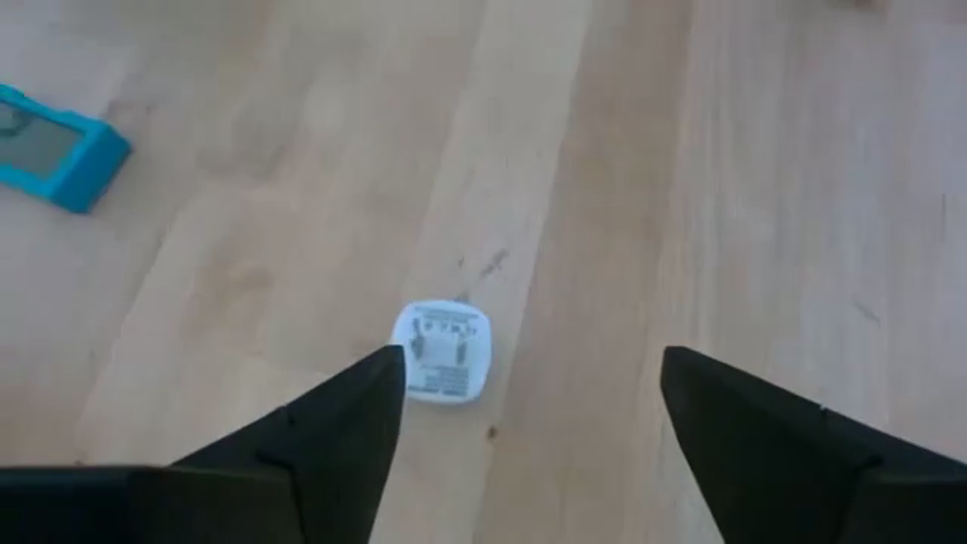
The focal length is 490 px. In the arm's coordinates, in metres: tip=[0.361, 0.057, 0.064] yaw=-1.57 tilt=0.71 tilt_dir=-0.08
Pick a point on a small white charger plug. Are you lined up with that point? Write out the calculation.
Small white charger plug: pixel (441, 351)
Spot straight below the gripper: (506, 395)
Error right in the picture ≈ -0.022 m
Error up in the picture ≈ 0.010 m
Picture right, in the arm's axes = (cos(yaw), sin(yaw)) = (cos(-1.57), sin(-1.57)) = (0.001, -1.000)
Picture up, in the arm's axes = (-sin(yaw), cos(yaw)) = (1.000, 0.001)
Move = error right · picture right + error up · picture up = -0.022 · (0.001, -1.000) + 0.010 · (1.000, 0.001) = (0.010, 0.022) m
Goal = tip + move = (0.361, 0.057) + (0.010, 0.022) = (0.371, 0.079) m
Distance to move = √(0.010² + 0.022²) = 0.024 m
Lined up (within 0.02 m)? 0.024 ≥ 0.02, so no
